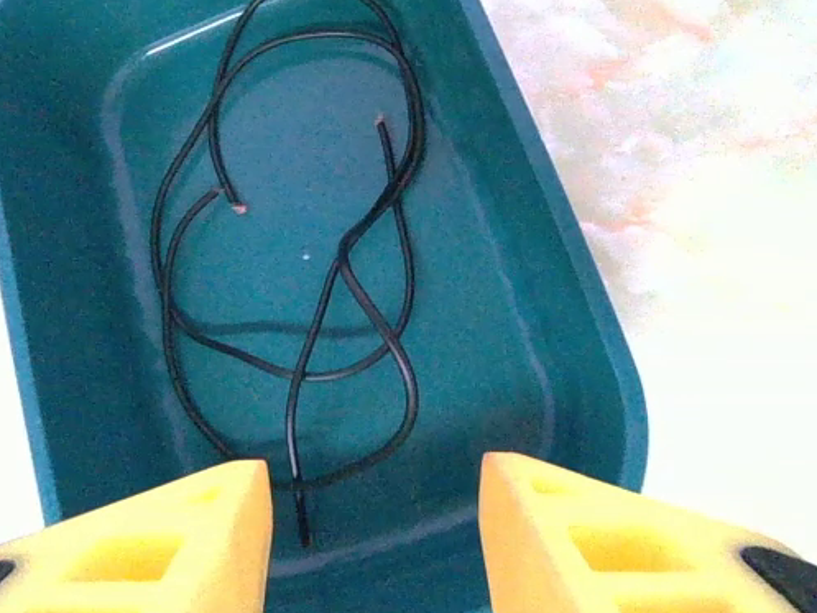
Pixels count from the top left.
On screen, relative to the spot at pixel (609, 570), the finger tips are higher.
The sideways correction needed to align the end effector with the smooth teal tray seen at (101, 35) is 4 in left.
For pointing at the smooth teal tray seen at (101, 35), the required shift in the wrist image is up.
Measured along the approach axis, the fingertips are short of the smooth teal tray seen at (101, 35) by 8 in.
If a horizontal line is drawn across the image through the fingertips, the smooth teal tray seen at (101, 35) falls above it.
